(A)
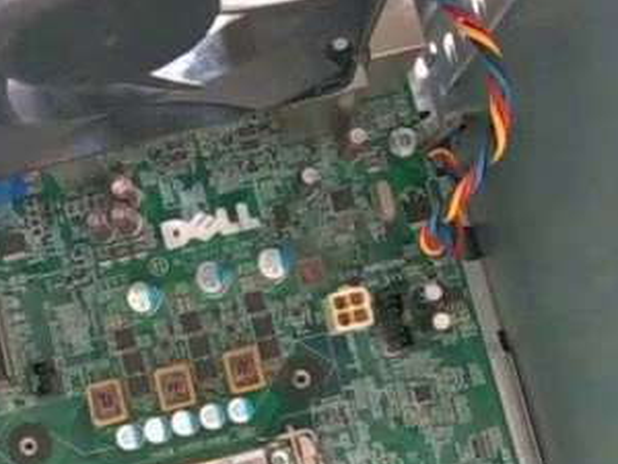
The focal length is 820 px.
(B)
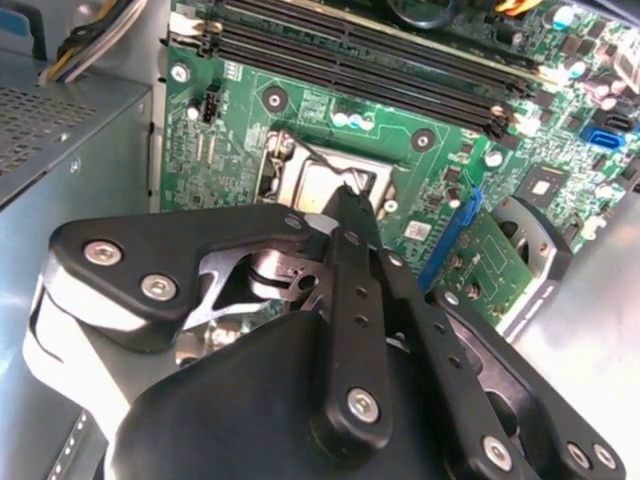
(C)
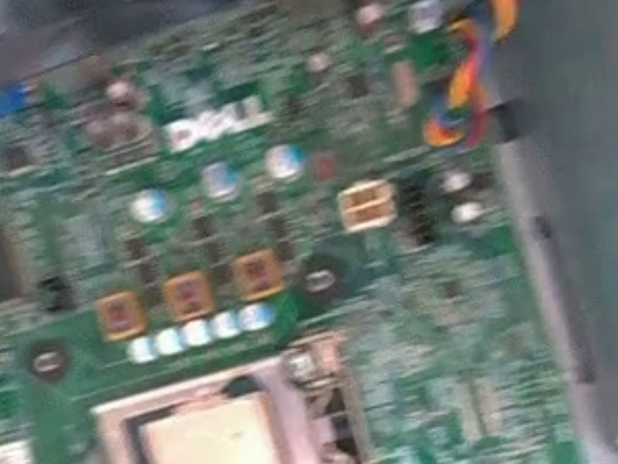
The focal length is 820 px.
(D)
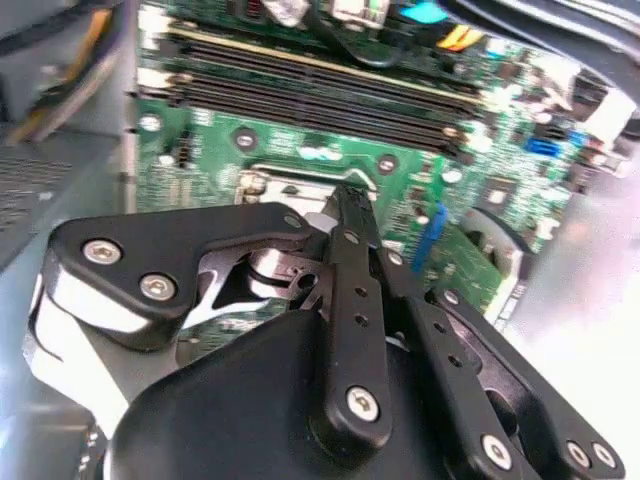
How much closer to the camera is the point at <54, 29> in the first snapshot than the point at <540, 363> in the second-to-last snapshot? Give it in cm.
9.3 cm
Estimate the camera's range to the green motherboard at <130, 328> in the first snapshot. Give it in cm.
about 21.5 cm
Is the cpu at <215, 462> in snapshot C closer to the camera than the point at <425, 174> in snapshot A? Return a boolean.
true
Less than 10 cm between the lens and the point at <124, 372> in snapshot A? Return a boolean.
false
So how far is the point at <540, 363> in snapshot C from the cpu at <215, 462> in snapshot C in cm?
about 8.6 cm
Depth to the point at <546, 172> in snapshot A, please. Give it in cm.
about 19.5 cm
